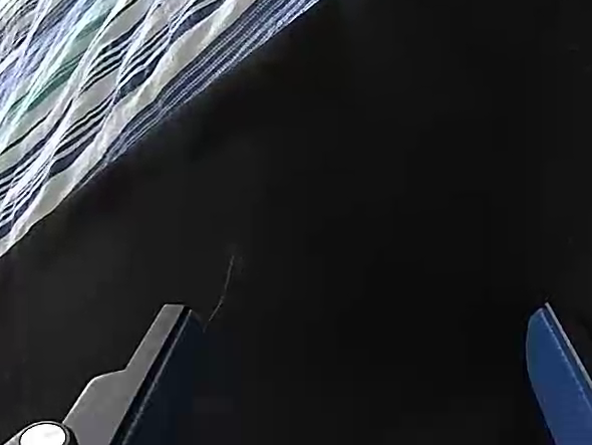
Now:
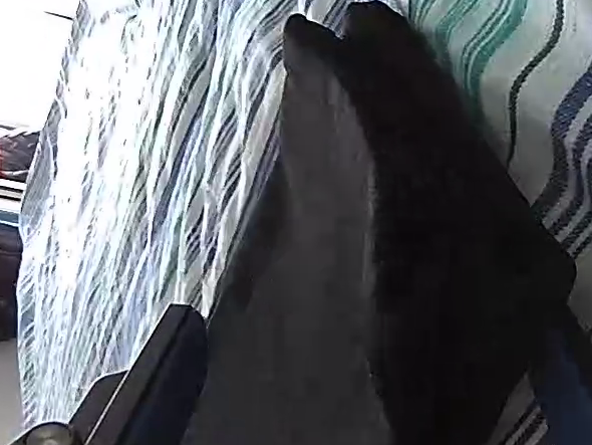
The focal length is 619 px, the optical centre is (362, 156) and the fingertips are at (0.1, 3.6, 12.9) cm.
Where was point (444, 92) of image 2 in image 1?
out of view
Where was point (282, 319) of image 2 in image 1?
[277, 187]
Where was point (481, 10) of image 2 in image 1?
out of view
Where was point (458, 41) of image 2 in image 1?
out of view
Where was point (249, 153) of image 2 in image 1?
out of view
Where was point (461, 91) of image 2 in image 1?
out of view
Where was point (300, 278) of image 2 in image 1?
[336, 146]
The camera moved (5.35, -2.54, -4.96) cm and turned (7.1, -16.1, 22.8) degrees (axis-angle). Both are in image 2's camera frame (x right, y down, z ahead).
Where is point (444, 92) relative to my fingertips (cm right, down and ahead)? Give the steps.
Same point in image 1: out of view, so can't triangulate
Depth ≈ 14.5 cm
Right of the camera = (x - centre x) * depth / focal length = (444 - 362) * 14.5 / 619 = 1.9 cm
Down from the camera = (y - centre y) * depth / focal length = (92 - 156) * 14.5 / 619 = -1.5 cm
From the fingertips = (right, down, depth) - fingertips = (1.9, -1.5, 14.5) - (0.1, 3.6, 12.9) = (1.8, -5.1, 1.6) cm
Would the fingertips close on that exact spot? no
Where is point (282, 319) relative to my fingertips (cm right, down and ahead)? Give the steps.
Same point in image 1: (277, 187)
Lens distortion: small
Without the rotation = (277, 187) rotated by (-7.1, 16.1, -22.8) degrees = (482, 260)
Disparity in x = 482 - 282 = 200 px
Pixels from centre = 482 - 362 = 120 px
Depth = (focal length * move right - pixels from centre * move ahead) / disparity = (619 * 5.35 - 120 * (-4.96)) / 200 = (3311.65 - (-595.2)) / 200 = 3906.85 / 200 = 19.5 cm
Right of the camera ≈ -2.6 cm
Down from the camera ≈ 5.3 cm
From the fingertips = (right, down, depth) - fingertips = (-2.6, 5.3, 19.5) - (0.1, 3.6, 12.9) = (-2.7, 1.7, 6.6) cm
Would the fingertips close on that exact spot? no
